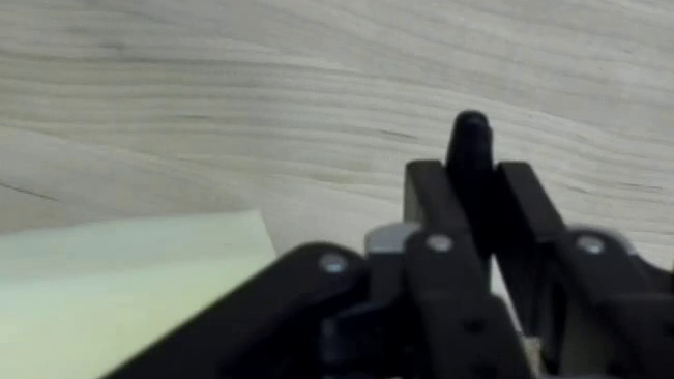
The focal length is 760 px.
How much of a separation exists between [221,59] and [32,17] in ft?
0.19

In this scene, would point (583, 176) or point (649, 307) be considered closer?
point (649, 307)

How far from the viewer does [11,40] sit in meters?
0.23

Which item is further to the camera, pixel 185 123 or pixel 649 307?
pixel 185 123

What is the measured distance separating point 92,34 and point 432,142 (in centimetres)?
11.6

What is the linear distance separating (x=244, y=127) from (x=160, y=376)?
0.16m

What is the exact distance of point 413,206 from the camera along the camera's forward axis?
15.7 centimetres

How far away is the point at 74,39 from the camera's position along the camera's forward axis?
0.23 m

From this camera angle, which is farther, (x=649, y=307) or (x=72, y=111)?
(x=72, y=111)

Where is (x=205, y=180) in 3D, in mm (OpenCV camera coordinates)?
(-43, -3, 250)

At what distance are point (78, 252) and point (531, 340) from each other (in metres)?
0.15

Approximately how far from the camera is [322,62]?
24.5 cm

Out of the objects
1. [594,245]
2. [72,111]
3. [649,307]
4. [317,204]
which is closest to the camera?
[649,307]

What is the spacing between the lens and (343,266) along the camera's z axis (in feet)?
0.39

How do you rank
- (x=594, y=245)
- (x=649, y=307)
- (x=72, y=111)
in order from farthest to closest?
(x=72, y=111) > (x=594, y=245) > (x=649, y=307)

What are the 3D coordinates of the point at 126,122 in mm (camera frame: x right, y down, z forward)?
(-66, -21, 239)

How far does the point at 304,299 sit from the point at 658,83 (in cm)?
20.8

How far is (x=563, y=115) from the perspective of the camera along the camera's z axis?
26.8 cm

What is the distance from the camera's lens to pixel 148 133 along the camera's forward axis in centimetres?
24.1

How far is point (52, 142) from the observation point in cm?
23.7

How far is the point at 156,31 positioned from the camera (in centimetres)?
23.2

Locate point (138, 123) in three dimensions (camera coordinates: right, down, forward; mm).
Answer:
(-63, -21, 240)
